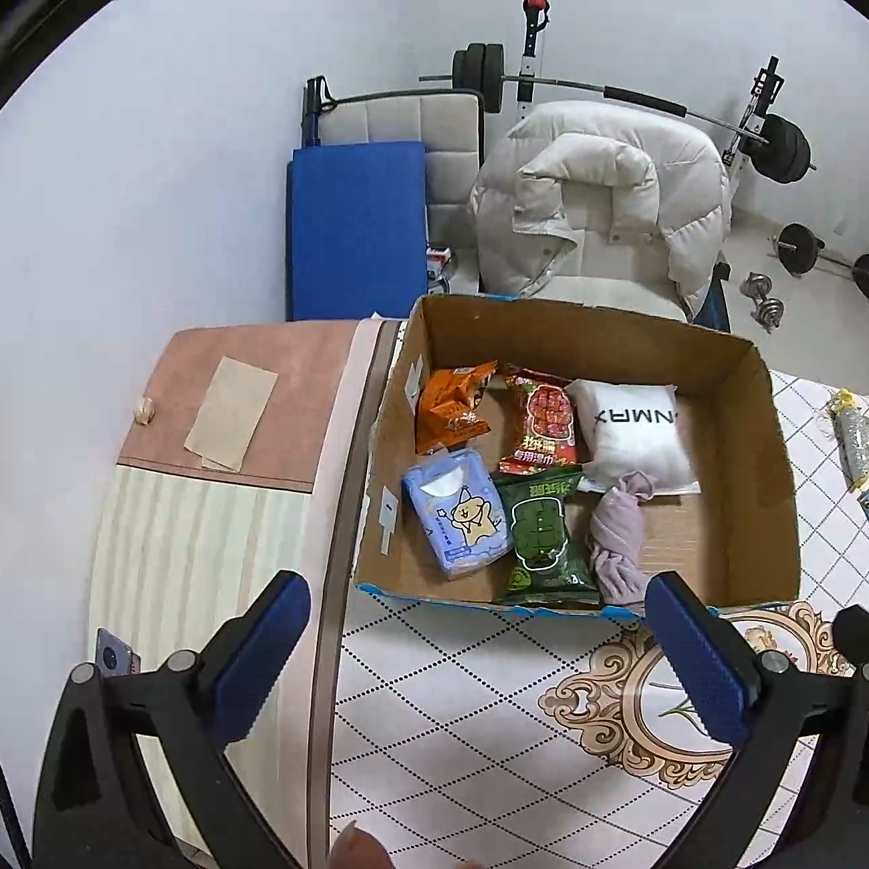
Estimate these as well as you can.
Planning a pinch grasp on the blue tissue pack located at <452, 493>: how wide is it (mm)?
68 millimetres, roughly.
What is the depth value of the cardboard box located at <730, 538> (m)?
Approximately 0.345 metres.
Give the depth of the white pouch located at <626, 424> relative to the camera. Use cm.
It's 34.1 centimetres away.
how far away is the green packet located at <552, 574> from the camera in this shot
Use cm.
About 30.4 centimetres from the camera.
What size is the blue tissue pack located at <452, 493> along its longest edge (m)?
0.100 metres end to end.
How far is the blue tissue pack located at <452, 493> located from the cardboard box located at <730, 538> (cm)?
Somewhere around 27.8 centimetres.
